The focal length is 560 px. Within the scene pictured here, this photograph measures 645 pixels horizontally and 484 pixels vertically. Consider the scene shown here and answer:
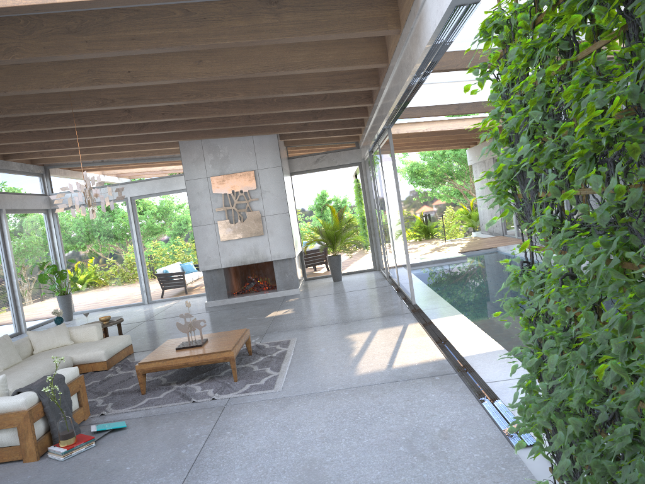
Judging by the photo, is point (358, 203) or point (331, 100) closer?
point (331, 100)

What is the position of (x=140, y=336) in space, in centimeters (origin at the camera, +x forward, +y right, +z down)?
(948, -308, 160)

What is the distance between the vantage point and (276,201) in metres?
11.6

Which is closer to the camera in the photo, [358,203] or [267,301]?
[267,301]

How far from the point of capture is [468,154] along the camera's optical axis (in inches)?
795

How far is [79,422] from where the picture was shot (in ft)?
17.1

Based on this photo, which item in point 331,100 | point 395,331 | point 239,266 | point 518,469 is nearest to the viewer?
point 518,469

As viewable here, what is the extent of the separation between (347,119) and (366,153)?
2426 mm

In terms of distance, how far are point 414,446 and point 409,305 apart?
16.2 feet

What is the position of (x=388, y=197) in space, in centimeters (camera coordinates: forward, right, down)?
(999, 118, -79)

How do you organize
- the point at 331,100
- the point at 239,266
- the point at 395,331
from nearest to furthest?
the point at 395,331 → the point at 331,100 → the point at 239,266

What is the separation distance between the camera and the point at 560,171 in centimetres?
191

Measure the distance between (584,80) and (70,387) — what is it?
5003mm

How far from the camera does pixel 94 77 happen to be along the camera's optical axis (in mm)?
6233

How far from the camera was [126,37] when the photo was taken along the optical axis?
5.04 meters

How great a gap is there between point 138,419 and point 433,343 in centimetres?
318

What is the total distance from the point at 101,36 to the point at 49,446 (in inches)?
141

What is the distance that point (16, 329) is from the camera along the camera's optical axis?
466 inches

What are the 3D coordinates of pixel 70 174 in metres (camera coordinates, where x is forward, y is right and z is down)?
(13.79, -6.21, -1.66)

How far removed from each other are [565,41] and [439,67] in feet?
21.5

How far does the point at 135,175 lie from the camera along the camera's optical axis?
1376 centimetres

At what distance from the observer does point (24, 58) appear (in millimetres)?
5077

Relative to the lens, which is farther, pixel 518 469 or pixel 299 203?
pixel 299 203
